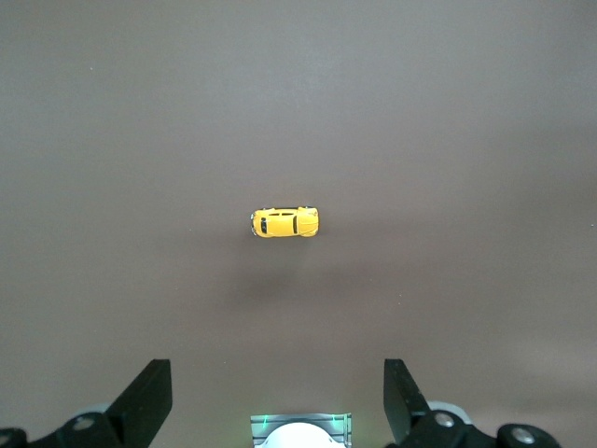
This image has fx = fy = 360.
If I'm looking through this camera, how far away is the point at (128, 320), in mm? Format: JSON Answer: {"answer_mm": 649}
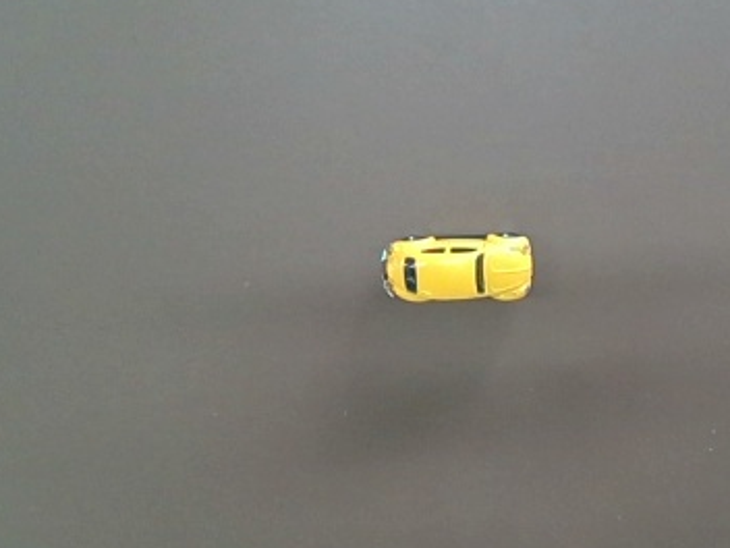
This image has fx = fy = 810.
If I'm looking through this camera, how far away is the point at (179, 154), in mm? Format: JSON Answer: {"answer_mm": 615}
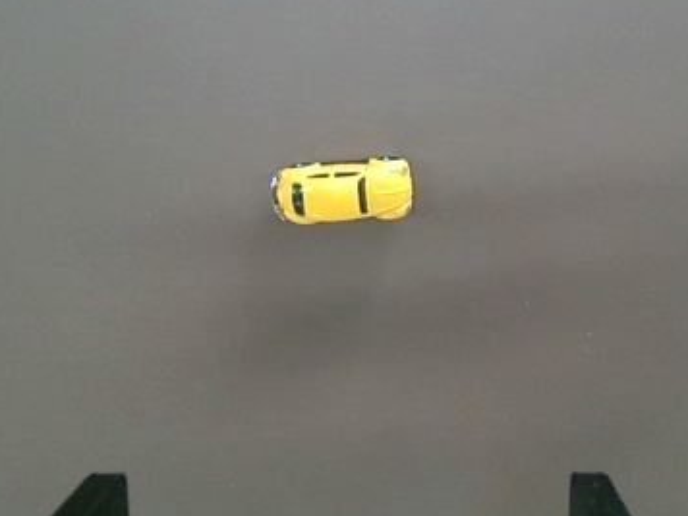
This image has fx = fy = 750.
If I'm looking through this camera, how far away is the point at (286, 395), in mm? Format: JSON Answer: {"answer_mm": 665}
